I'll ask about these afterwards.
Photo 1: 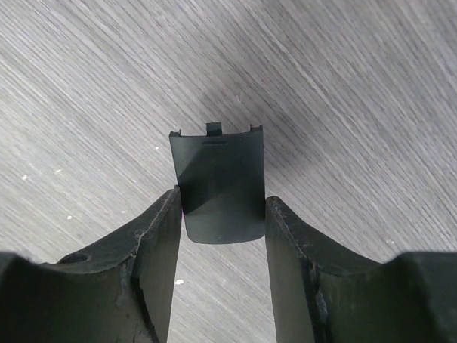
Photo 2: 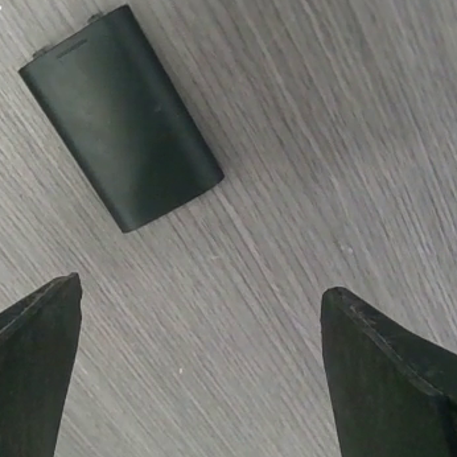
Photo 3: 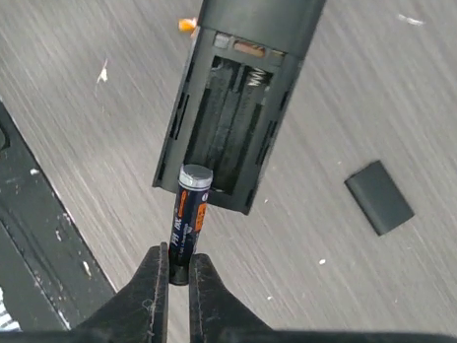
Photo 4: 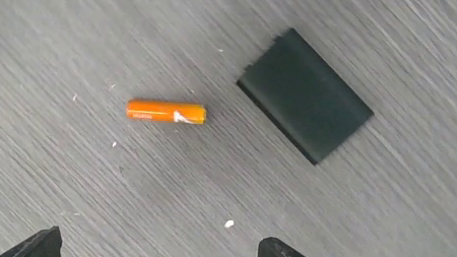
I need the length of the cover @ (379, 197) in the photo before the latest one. 6.3 centimeters
